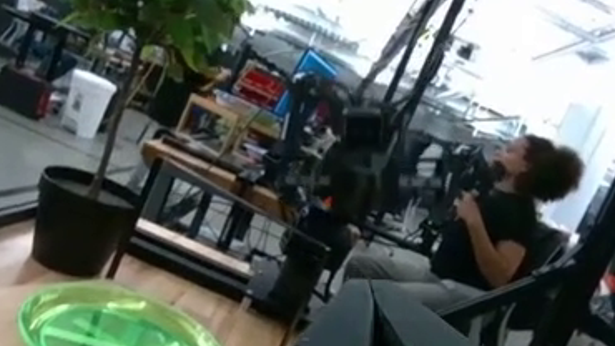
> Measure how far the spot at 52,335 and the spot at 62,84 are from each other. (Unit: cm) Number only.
511.8
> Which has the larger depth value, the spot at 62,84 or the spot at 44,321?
spot at 62,84
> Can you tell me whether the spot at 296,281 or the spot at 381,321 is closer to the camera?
spot at 381,321
